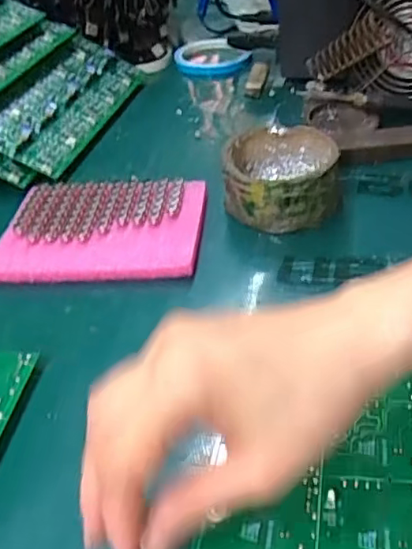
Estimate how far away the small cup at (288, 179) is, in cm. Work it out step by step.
Edge pixels: (223, 179), (339, 179)
True span ≈ 9.0 cm
Span in pixels = 339 - 223 = 116 px
Focal length ≈ 560 px
Depth = focal length * true span / span in pixels = 560 * 9.0 / 116 = 43.4 cm
